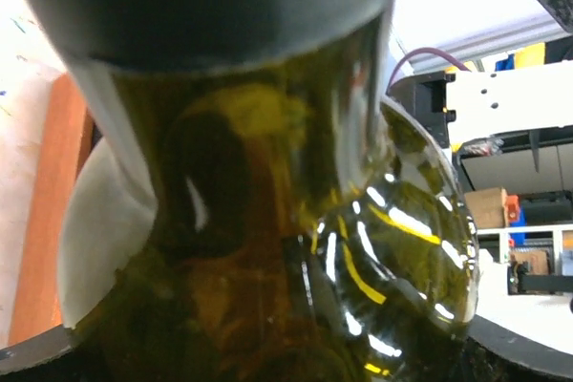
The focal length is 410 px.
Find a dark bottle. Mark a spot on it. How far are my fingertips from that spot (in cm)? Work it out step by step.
Where the fingertips would meet: at (281, 281), depth ≈ 14.9 cm
Dark bottle: at (267, 272), depth ≈ 6.4 cm
Forward = object depth − fingertip depth = 6.4 − 14.9 = -8.5 cm
Right of the fingertips ≈ -0.2 cm
Down from the fingertips ≈ -1.2 cm
Straight-line distance = √(forward² + right² + down²) = √((-8.5)² + (-0.2)² + (-1.2)²) = 8.6 cm
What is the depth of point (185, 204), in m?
0.061
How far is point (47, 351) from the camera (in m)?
0.078
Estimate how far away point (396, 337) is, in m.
0.070
